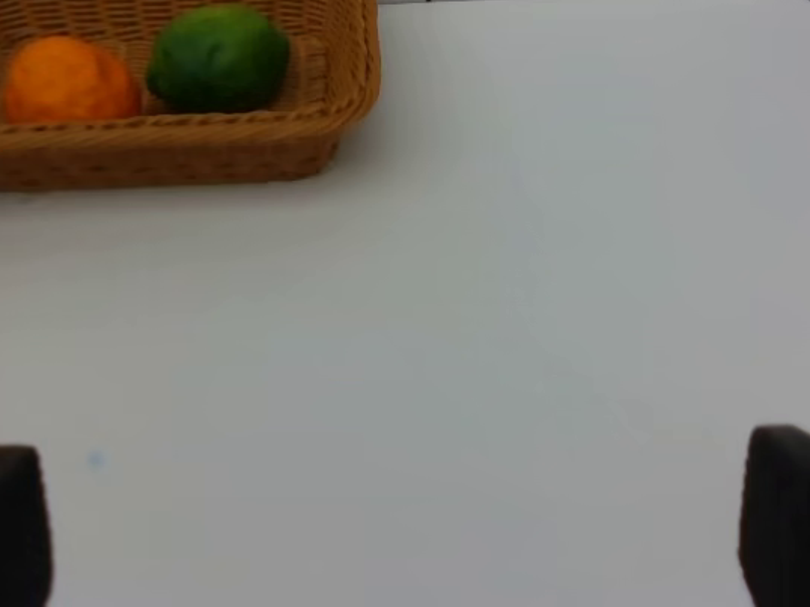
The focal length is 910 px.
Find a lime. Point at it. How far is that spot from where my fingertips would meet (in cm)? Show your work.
Where the fingertips would meet: at (386, 477), depth: about 12.0 cm
Lime: at (219, 61), depth: about 54.3 cm
Forward = object depth - fingertip depth = 54.3 - 12.0 = 42.3 cm
Right of the fingertips: about -9.0 cm
Down from the fingertips: about -14.1 cm
Straight-line distance = sqrt(forward^2 + right^2 + down^2) = sqrt(42.3^2 + (-9.0)^2 + (-14.1)^2) = 45.5 cm
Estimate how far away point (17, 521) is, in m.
0.110
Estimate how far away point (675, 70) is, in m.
0.619
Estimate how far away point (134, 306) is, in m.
0.491
